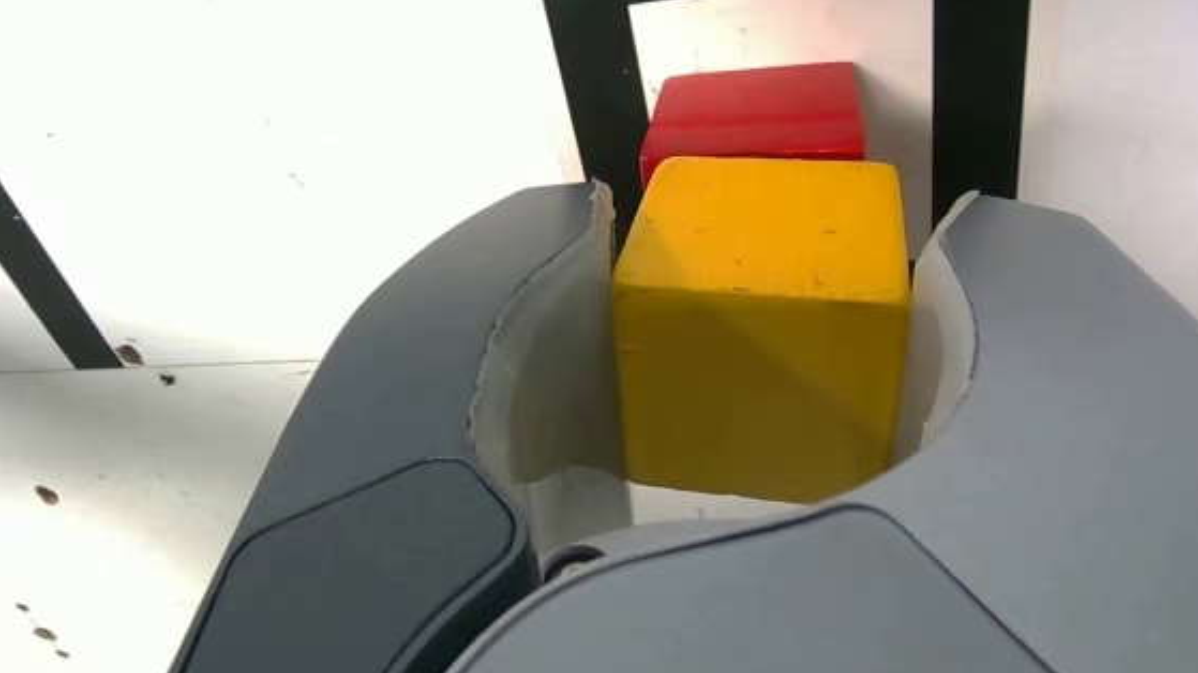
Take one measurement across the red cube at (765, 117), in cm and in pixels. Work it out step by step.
Physical size ≈ 3.9 cm
Edge pixels: (648, 132), (859, 106)
Apparent size = √((859 − 648)² + (132 − 106)²) = 213 px
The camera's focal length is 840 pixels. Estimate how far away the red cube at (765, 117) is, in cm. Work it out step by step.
Distance from the camera = focal length × physical size / apparent size = 840 × 3.9 / 213 = 15.4 cm
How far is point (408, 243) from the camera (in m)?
0.223
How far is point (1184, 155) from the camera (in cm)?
17.4
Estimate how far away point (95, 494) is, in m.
0.316
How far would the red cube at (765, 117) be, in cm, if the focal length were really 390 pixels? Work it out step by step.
Distance from the camera = focal length × physical size / apparent size = 390 × 3.9 / 213 = 7.1 cm
